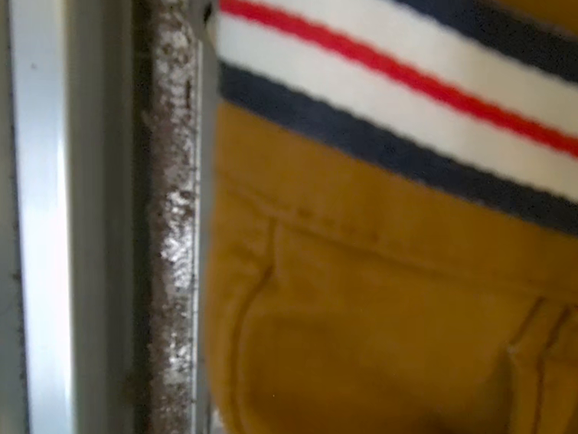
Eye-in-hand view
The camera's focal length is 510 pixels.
- Work out how far the metal frame rail at x=47, y=329 is from the camera's viewpoint. Roughly is fine. Reply in plain English.
- Approximately 11 centimeters.
- how far is the metal frame rail at x=47, y=329 from the point at x=141, y=416 in real life
Roughly is fine. Reply in plain English.
- It's about 3 centimeters.
- Check whether the distance from the camera to the point at x=23, y=68 exceeds 30 centimeters. (yes/no)
- no
- Depth of the point at x=33, y=34 from the viewer? Roughly is fine. Reply in plain English.
- The point at x=33, y=34 sits about 11 centimeters away.
